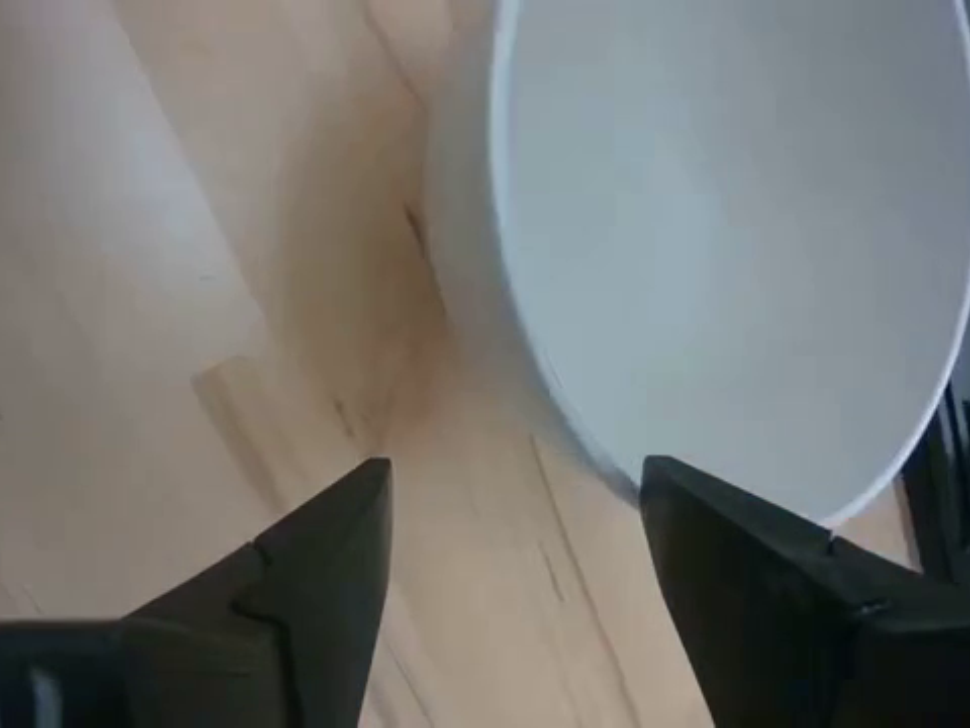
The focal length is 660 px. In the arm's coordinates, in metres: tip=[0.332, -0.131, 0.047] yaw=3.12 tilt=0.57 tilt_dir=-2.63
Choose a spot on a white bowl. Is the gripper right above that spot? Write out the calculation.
White bowl: pixel (706, 172)
Going straight down, the gripper lands at: (374, 422)
Gap right in the picture ≈ 0.095 m
Gap up in the picture ≈ 0.067 m
Picture right, in the arm's axes = (cos(yaw), sin(yaw)) = (cos(3.12), sin(3.12)) = (-1.000, 0.022)
Picture up, in the arm's axes = (-sin(yaw), cos(yaw)) = (-0.022, -1.000)
Move = gap right × picture right + gap up × picture up = 0.095 × (-1.000, 0.022) + 0.067 × (-0.022, -1.000) = (-0.096, -0.065) m
New position = tip + move = (0.332, -0.131) + (-0.096, -0.065) = (0.236, -0.196) m
Distance to move = √((-0.096)² + (-0.065)²) = 0.116 m
Lined up (within 0.02 m)? 0.116 ≥ 0.02, so no
